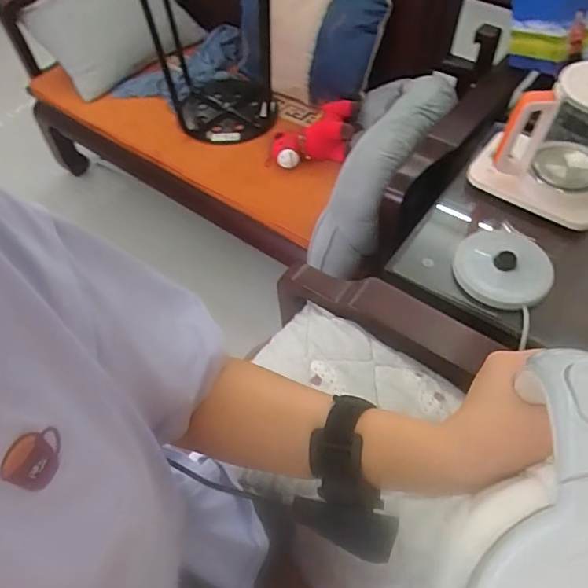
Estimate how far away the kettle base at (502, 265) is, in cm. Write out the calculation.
Opposite edges: (451, 270), (554, 270)
True size ≈ 16.9 cm
Size in pixels = 554 - 451 = 103 px
Focal length ≈ 490 px
Depth = focal length · true size / size in pixels = 490 · 16.9 / 103 = 80.4 cm
